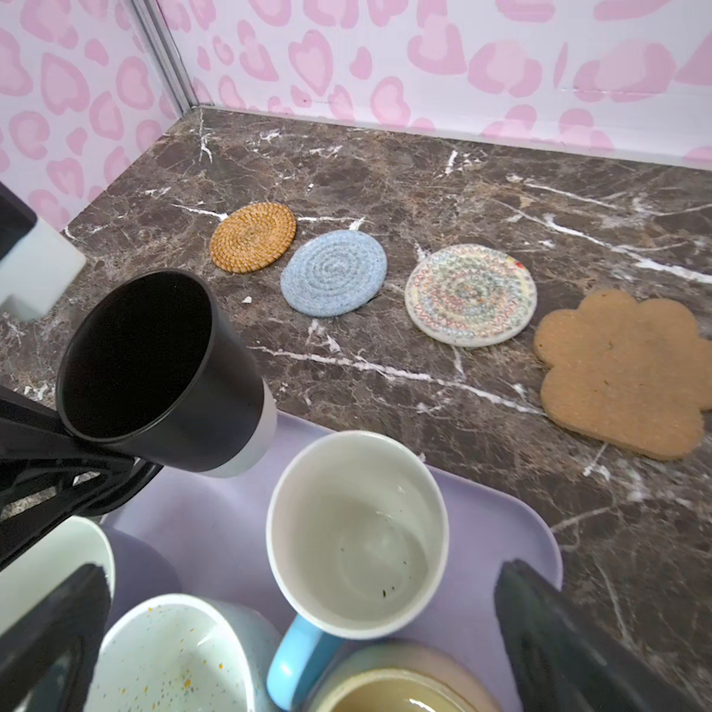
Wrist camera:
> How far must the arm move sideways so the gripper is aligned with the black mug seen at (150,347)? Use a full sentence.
In the left-right direction, the black mug seen at (150,347) is displaced from the claw by 0.087 metres left.
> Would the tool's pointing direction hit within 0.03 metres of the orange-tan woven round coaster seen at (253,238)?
No.
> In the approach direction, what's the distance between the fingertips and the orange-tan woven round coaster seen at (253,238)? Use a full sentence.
In the gripper's forward direction, the gap from the tips to the orange-tan woven round coaster seen at (253,238) measures 0.409 metres.
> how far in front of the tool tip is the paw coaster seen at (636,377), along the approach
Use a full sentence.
Looking down the gripper's axis, the fingertips are behind the paw coaster seen at (636,377) by 0.177 metres.
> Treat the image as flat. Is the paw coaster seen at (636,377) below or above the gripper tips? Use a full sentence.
In the image, the paw coaster seen at (636,377) is above the gripper tips.
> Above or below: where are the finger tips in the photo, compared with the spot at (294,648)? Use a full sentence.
In the photo, the finger tips are above the spot at (294,648).
